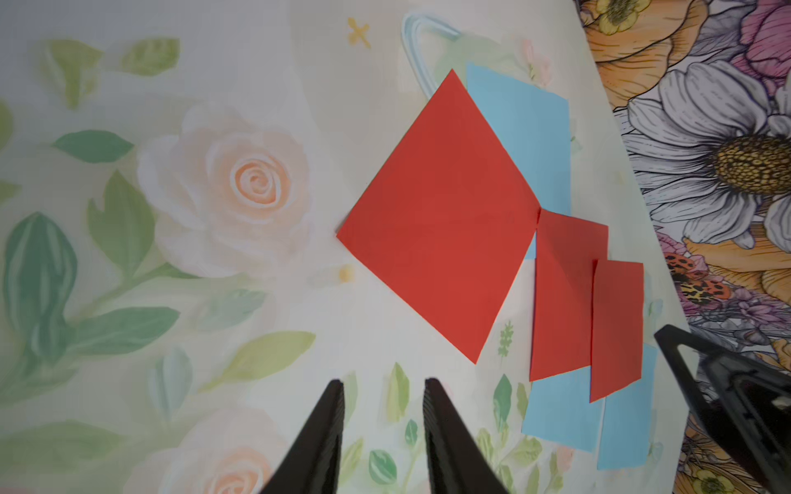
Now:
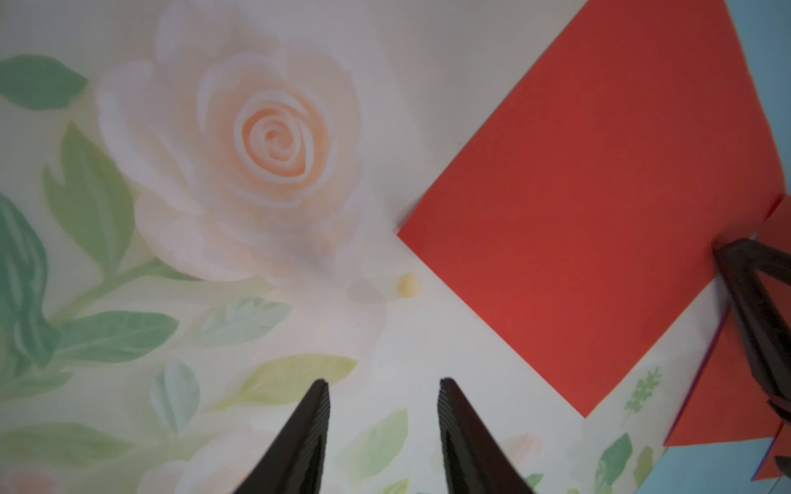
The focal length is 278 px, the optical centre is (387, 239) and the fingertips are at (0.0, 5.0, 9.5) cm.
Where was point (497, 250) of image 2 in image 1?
[399, 245]
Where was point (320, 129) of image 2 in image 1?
[284, 175]
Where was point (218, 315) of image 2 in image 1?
[211, 305]
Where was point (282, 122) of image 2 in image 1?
[261, 171]
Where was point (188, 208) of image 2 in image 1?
[194, 225]
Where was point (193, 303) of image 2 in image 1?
[193, 296]
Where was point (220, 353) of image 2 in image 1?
[211, 337]
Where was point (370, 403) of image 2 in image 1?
[327, 370]
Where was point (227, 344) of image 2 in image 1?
[217, 329]
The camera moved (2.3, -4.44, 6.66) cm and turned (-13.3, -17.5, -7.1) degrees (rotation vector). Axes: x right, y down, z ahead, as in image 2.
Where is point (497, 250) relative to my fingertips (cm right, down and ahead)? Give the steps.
Same point in image 1: (399, 245)
Lens distortion: small
Without the rotation = (399, 245) rotated by (13.3, 17.5, 7.1) degrees = (493, 185)
Parallax in y = 185 − 250 = -65 px
Pixels from centre = 185 − 239 = -54 px
Depth = (focal length × move down − pixels from centre × move ahead) / parallax = (278 × (-4.44) − (-54) × 6.66) / (-65) = (-1234.32 − (-359.64)) / (-65) = -874.68 / (-65) = 13.5 cm
Right of the camera = (x − centre x) × depth / focal length = (497 − 387) × 13.5 / 278 = 5.3 cm
Down from the camera = (y − centre y) × depth / focal length = (250 − 239) × 13.5 / 278 = 0.5 cm
From the fingertips = (right, down, depth) − fingertips = (5.3, 0.5, 13.5) − (0.0, 5.0, 9.5) = (5.3, -4.5, 4.0) cm
Would the fingertips close on that exact spot? no
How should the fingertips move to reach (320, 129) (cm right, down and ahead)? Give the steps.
Same point in image 1: (284, 175)
Lens distortion: small
Without the rotation = (284, 175) rotated by (13.3, 17.5, 7.1) degrees = (381, 100)
Parallax in x = 381 − 320 = 61 px
Pixels from centre = 381 − 387 = -6 px
Depth = (focal length × move right − pixels from centre × move ahead) / parallax = (278 × 2.3 − (-6) × 6.66) / 61 = (639.4 − (-39.96)) / 61 = 679.36 / 61 = 11.1 cm
Right of the camera ≈ -2.6 cm
Down from the camera ≈ -4.1 cm
From the fingertips = (right, down, depth) − fingertips = (-2.6, -4.1, 11.1) − (0.0, 5.0, 9.5) = (-2.6, -9.1, 1.6) cm
Would the fingertips close on that exact spot? no
